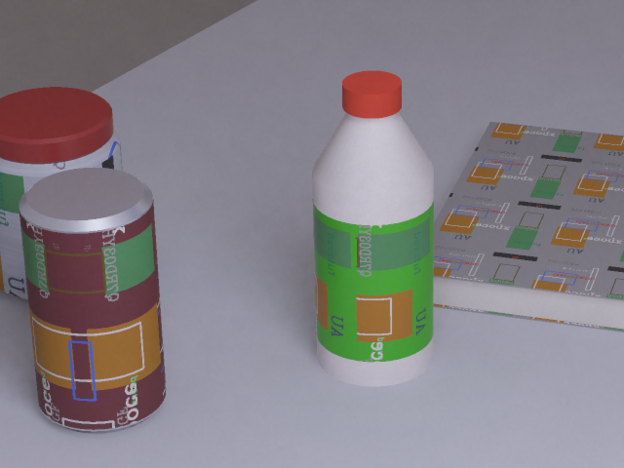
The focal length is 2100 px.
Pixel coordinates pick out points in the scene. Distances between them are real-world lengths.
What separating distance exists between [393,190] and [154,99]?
1.359ft

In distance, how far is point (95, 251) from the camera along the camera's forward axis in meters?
1.012

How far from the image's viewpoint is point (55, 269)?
1020 mm

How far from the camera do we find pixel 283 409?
1081 millimetres

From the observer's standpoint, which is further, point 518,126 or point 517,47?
point 517,47

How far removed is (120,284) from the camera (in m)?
1.025

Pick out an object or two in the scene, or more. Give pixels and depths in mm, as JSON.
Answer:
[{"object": "bottle", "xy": [373, 240], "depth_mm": 1058}]

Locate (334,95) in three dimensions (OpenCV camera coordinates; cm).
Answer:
(1.6, -9.5, 142.8)

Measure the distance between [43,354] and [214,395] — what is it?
9.7 cm

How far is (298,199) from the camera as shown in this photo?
4.237ft

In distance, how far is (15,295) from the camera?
1180 millimetres

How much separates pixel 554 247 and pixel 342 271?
0.167m

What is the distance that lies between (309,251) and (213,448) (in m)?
0.211

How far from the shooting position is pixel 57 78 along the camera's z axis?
317.6cm

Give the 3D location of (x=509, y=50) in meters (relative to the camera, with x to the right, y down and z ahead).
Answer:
(0.140, -0.130, 1.490)

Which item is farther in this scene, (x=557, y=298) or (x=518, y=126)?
(x=518, y=126)

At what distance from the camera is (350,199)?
1.050 m

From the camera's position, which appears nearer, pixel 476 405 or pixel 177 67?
pixel 476 405
